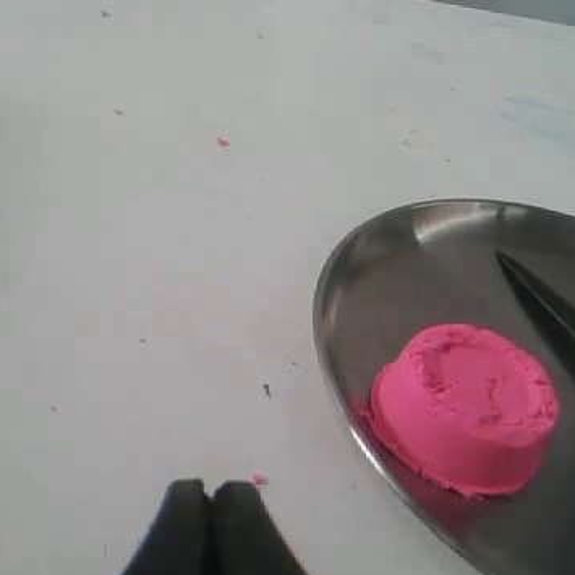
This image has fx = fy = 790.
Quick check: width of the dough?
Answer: About 6.9 centimeters.
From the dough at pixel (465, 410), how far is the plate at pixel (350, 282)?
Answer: About 10.2 centimeters.
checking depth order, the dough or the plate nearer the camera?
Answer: The dough.
